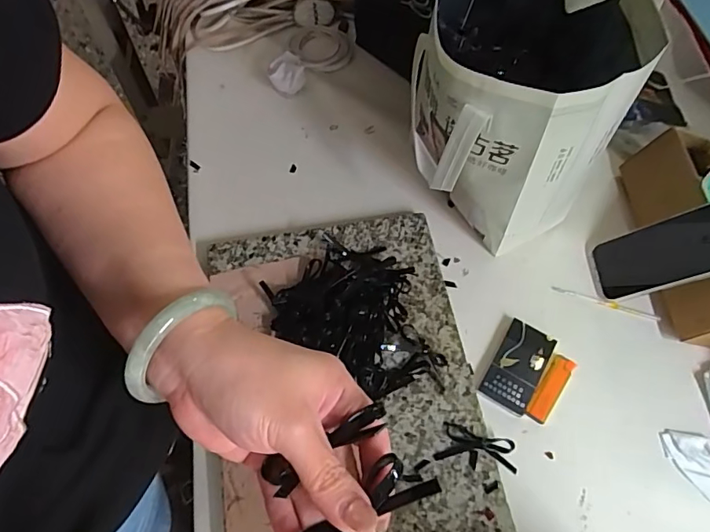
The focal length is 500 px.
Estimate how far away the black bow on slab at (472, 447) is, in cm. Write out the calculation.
Endpoints: (434, 453), (516, 472)
Real span ≈ 8.8 cm
Span in pixels = √((516 − 434)² + (472 − 453)²) = 84 px
Depth = focal length × real span / span in pixels = 500 × 8.8 / 84 = 52.4 cm
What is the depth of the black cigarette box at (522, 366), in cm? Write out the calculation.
Endpoints: (537, 329), (498, 404)
Real span ≈ 9.6 cm
Span in pixels = √((537 − 498)² + (404 − 329)²) = 85 px
Depth = focal length × real span / span in pixels = 500 × 9.6 / 85 = 56.5 cm
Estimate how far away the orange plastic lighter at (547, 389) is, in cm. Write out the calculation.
Endpoints: (566, 357), (533, 420)
Real span ≈ 8.0 cm
Span in pixels = √((566 − 533)² + (420 − 357)²) = 71 px
Depth = focal length × real span / span in pixels = 500 × 8.0 / 71 = 56.3 cm
